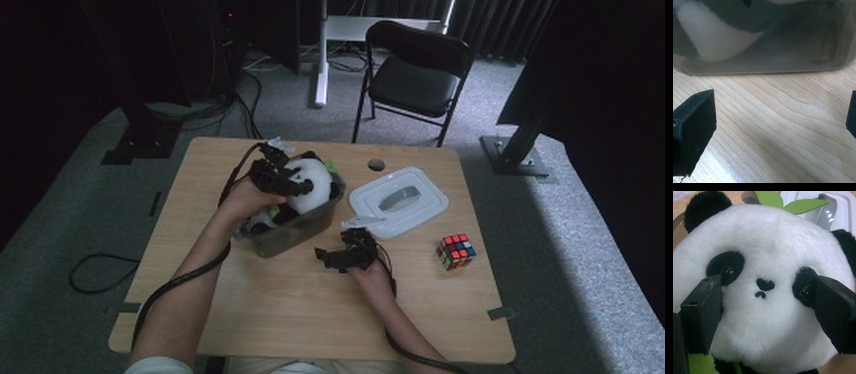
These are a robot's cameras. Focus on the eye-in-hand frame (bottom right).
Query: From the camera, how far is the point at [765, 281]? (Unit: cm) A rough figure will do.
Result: approximately 10 cm
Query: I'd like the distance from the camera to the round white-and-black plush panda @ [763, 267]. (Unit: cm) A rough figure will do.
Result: approximately 10 cm
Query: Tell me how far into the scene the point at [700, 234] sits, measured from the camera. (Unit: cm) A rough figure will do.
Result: approximately 10 cm
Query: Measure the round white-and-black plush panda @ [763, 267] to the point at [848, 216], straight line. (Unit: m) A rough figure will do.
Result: approximately 0.34 m
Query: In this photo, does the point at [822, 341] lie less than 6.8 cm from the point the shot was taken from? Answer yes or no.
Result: no
